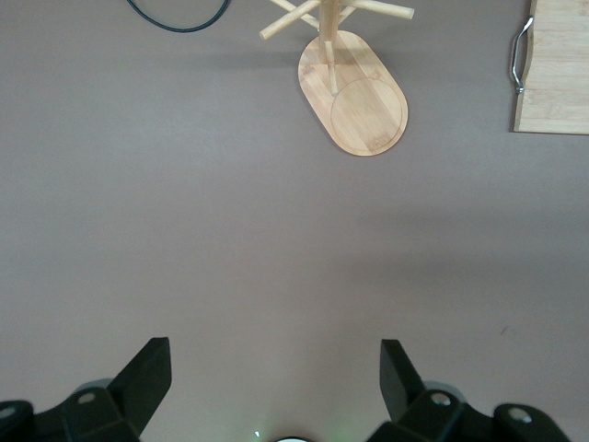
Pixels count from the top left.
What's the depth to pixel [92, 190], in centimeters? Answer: 65.3 centimeters
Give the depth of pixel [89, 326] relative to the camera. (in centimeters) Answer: 69.7 centimeters
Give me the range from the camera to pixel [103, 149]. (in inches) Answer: 25.2 inches
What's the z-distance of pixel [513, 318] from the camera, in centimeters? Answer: 65.4 centimeters
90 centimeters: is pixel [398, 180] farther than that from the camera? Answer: Nope
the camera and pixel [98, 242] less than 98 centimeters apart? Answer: Yep
